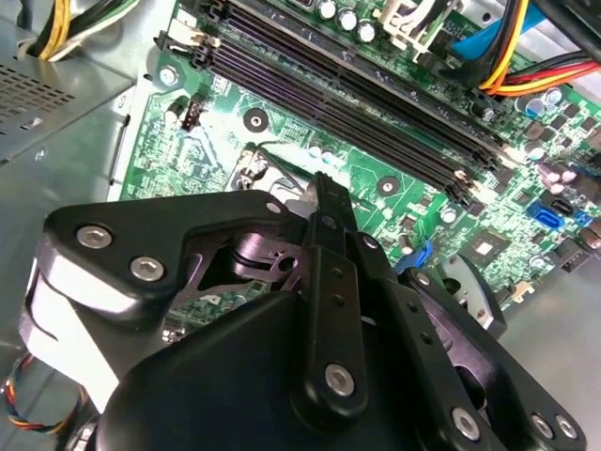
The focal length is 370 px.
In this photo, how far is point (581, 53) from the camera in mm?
116

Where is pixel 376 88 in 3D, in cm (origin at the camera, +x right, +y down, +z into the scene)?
(3.4, -5.8, 16.2)

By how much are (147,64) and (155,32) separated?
15 mm

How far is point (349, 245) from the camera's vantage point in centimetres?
12.7

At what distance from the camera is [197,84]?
0.169 metres

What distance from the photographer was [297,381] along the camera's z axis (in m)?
0.065

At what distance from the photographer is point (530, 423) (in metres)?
0.081

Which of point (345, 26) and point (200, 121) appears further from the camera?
point (200, 121)

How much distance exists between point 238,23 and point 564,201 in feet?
0.586

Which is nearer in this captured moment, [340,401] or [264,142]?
[340,401]

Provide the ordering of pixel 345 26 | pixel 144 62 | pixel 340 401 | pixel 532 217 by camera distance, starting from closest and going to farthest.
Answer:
pixel 340 401 < pixel 345 26 < pixel 144 62 < pixel 532 217

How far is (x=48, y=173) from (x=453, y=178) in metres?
0.173

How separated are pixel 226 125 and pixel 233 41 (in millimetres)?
38

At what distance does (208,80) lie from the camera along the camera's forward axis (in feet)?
0.552

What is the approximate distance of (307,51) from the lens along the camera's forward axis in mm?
155

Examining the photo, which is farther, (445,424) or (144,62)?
(144,62)

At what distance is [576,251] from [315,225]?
0.549ft

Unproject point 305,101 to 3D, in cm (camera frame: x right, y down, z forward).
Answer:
(0.3, -5.5, 16.7)

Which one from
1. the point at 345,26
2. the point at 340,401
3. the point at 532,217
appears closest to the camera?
the point at 340,401

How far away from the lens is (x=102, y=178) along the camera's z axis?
196 mm

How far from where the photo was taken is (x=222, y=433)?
5.4 cm

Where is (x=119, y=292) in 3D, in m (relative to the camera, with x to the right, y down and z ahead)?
(-0.032, 0.012, 0.066)
